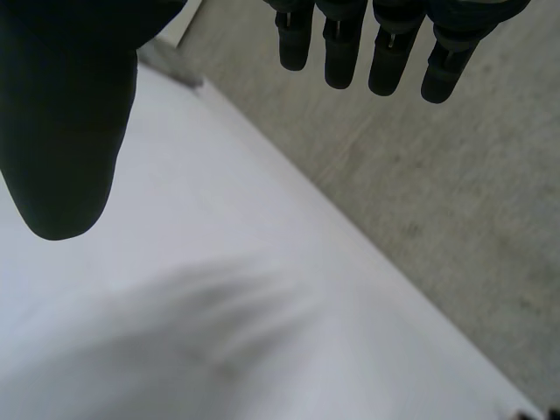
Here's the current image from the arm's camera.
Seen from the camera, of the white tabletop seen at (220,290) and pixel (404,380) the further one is pixel (404,380).
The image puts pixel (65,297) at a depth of 18.3cm.
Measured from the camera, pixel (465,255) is 58.8cm away.
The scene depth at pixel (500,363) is 55.9cm.
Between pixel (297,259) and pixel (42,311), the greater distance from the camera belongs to pixel (297,259).
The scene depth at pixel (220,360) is 21.6cm.
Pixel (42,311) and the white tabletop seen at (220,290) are 12.2cm apart.
